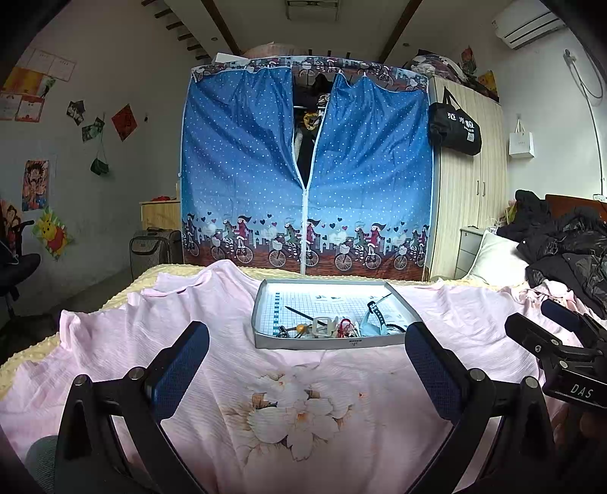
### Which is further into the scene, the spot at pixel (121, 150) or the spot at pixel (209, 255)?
the spot at pixel (121, 150)

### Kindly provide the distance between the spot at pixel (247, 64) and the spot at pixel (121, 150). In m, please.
around 1.65 meters

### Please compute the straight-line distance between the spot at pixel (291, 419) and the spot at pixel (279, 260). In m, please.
around 1.11 meters

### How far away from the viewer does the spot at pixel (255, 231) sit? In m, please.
around 1.25 meters

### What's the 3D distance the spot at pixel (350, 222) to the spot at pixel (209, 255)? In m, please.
around 0.83 meters

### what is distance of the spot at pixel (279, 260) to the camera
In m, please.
around 1.30 meters

